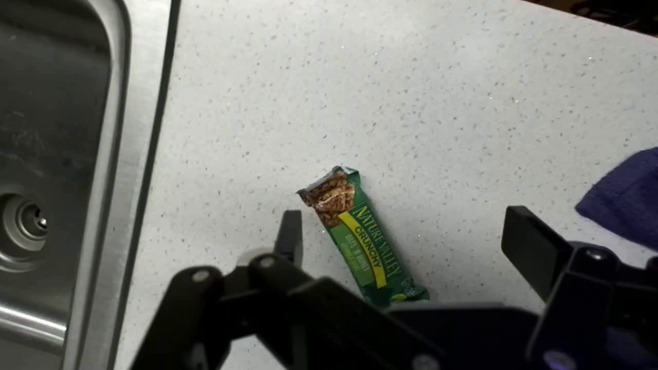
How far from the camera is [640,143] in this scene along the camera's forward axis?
28.3cm

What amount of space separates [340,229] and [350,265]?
0.030m

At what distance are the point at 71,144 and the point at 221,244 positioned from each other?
5.75 inches

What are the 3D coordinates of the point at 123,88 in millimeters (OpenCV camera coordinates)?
(-162, -76, 294)

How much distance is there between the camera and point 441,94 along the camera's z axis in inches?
11.25

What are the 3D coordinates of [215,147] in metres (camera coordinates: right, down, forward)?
(-0.093, -0.031, 0.303)

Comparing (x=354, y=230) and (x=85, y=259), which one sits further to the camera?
(x=85, y=259)

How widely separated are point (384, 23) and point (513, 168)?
14.8 cm

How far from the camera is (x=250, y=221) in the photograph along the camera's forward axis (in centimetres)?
31.1

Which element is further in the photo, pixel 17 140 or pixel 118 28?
pixel 17 140

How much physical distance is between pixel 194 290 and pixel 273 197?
0.674 feet

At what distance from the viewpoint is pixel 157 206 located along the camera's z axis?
314mm

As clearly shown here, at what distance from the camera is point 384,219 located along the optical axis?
0.304 metres

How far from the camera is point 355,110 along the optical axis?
0.292 meters

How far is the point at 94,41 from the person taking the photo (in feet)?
0.955

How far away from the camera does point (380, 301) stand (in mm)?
297

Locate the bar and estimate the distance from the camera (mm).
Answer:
[362, 239], 288 mm
